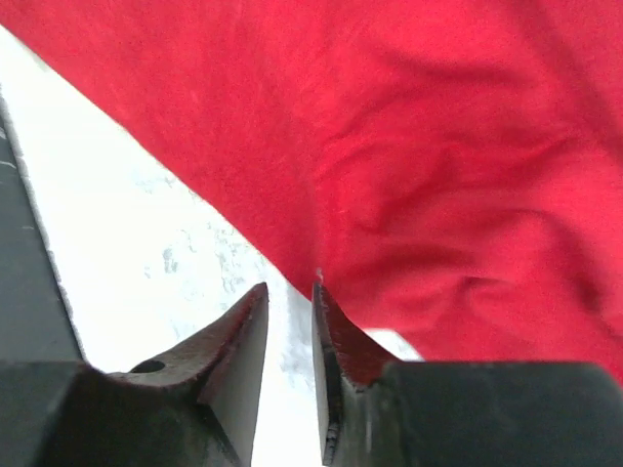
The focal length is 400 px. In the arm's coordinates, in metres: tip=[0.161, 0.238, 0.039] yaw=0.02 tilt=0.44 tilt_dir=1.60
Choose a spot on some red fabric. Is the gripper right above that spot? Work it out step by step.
Red fabric: pixel (421, 151)
Going straight down, the gripper lands at: (291, 261)
Offset right in the picture ≈ 0.049 m
Offset up in the picture ≈ 0.047 m
Picture right, in the arm's axes = (cos(yaw), sin(yaw)) = (cos(0.02), sin(0.02)) = (1.000, 0.020)
Picture up, in the arm's axes = (-sin(yaw), cos(yaw)) = (-0.020, 1.000)
Move = offset right × picture right + offset up × picture up = 0.049 × (1.000, 0.020) + 0.047 × (-0.020, 1.000) = (0.048, 0.048) m
Target = tip + move = (0.161, 0.238) + (0.048, 0.048) = (0.209, 0.286) m
Distance to move = √(0.048² + 0.048²) = 0.068 m
Lined up (within 0.02 m)? 0.068 ≥ 0.02, so no
